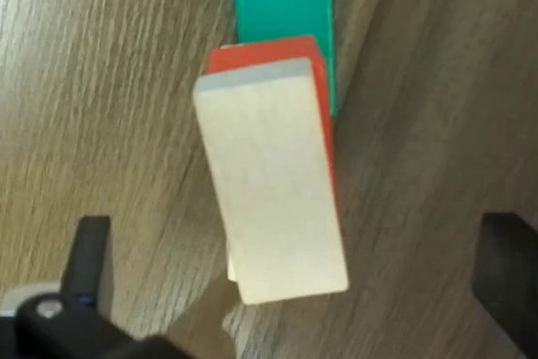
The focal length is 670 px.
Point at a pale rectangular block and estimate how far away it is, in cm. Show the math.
Location: (257, 109)
Edge pixels: (250, 68), (291, 298)
Span in pixels = √((291 - 250)² + (298 - 68)²) = 234 px
Physical span ≈ 6.2 cm
Depth = focal length · physical span / span in pixels = 670 · 6.2 / 234 = 17.8 cm
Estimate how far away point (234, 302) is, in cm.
29.4
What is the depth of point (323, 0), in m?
0.211
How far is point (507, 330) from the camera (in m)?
0.148
